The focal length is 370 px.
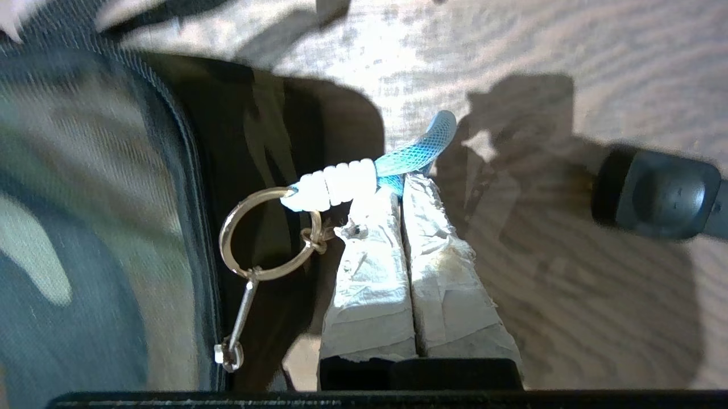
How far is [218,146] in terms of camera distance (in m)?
0.12

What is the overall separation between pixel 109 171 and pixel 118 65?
0.095 feet

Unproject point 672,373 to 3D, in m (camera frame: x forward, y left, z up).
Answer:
(0.260, -0.219, -0.120)

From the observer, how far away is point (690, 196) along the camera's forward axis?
19.2 centimetres

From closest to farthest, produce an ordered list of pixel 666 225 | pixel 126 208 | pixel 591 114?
pixel 126 208 → pixel 666 225 → pixel 591 114

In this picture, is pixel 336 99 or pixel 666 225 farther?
pixel 336 99

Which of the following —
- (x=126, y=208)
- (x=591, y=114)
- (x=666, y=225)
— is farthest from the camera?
(x=591, y=114)

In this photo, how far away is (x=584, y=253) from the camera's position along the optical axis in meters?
0.25

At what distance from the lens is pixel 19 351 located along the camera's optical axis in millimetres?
133

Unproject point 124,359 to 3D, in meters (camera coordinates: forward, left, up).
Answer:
(0.128, 0.085, -0.054)

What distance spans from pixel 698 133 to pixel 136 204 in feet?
1.00

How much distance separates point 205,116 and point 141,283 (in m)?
0.06

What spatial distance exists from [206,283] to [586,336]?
0.874 ft

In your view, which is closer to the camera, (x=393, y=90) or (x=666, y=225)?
(x=666, y=225)

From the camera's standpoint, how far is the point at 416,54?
0.25 m

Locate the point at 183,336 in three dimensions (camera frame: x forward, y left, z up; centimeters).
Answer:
(12.2, 6.0, -4.4)

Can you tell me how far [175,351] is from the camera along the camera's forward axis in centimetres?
12.4

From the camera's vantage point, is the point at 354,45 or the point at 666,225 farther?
the point at 354,45

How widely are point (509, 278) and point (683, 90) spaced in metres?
0.16

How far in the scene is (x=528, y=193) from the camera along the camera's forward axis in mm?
253

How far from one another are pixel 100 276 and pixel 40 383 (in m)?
0.06

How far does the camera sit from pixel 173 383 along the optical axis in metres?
0.13

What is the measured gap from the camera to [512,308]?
0.883 ft
